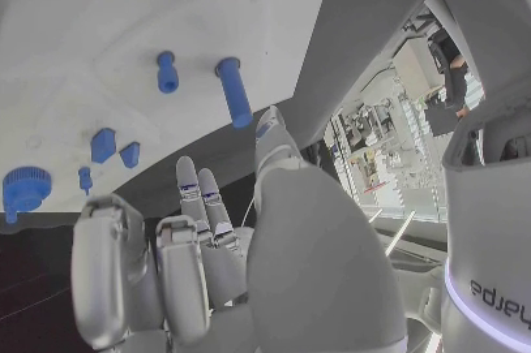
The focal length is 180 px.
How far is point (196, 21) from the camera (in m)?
0.082
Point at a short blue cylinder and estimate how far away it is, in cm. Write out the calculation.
Pixel: (236, 97)
Endpoints: (226, 59), (242, 126)
Size in the image = √((242 − 226)² + (126 − 59)²) = 69 px
Actual size ≈ 4.9 cm
Depth = focal length × actual size / size in the image = 180 × 4.9 / 69 = 12.8 cm
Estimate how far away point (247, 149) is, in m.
0.387
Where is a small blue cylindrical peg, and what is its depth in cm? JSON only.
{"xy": [166, 77], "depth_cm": 9.0}
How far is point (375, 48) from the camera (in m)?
0.188
